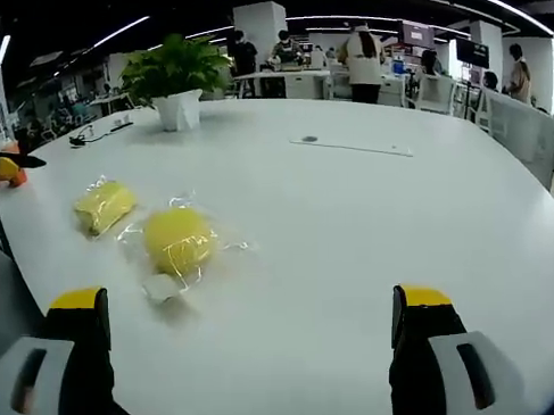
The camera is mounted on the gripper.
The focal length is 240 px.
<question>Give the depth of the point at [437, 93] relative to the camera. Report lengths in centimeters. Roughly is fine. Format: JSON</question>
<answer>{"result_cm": 192}</answer>
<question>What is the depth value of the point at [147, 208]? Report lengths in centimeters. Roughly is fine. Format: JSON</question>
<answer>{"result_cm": 35}</answer>
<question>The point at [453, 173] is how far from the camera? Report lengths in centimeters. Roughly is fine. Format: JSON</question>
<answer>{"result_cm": 40}</answer>
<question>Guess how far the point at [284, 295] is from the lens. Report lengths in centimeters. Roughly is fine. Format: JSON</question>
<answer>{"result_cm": 22}</answer>
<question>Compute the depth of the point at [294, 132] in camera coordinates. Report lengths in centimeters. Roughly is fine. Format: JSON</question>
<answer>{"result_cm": 62}</answer>
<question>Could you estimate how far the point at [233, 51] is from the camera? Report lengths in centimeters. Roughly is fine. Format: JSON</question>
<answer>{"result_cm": 396}</answer>
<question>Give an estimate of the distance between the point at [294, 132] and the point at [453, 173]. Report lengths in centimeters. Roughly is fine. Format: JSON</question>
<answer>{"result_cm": 42}</answer>
